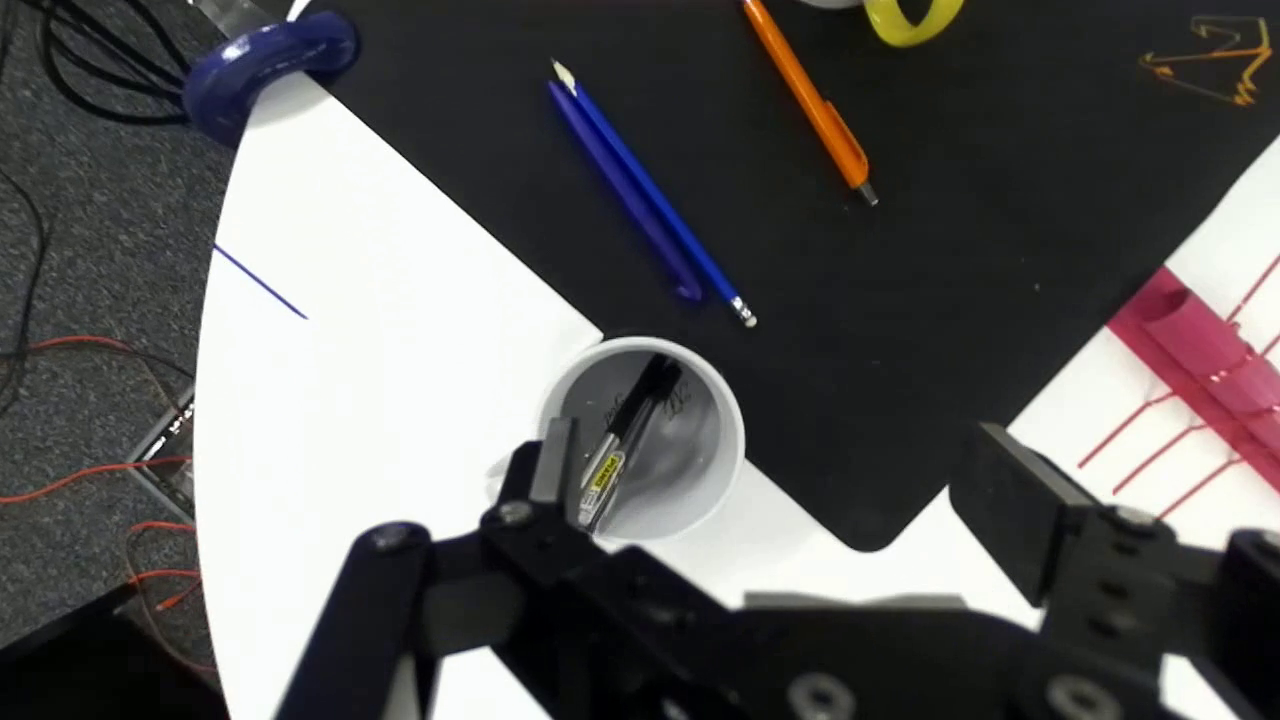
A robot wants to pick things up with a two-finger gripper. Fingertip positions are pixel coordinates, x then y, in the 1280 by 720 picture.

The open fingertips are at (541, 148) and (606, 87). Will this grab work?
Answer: No

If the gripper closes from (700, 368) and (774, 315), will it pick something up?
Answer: No

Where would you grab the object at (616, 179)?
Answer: [[618, 235], [682, 184]]

